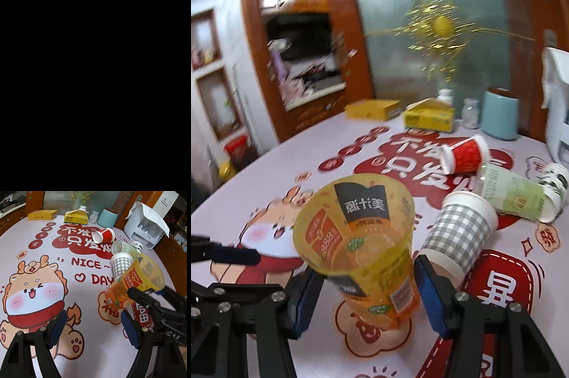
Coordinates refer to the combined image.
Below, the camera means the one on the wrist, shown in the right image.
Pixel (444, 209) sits 0.20 m from the camera.
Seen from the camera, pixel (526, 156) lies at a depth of 0.38 m.
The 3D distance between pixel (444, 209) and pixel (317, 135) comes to 0.52 m.
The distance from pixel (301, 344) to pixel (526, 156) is 0.56 m.
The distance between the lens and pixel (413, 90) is 0.66 m.
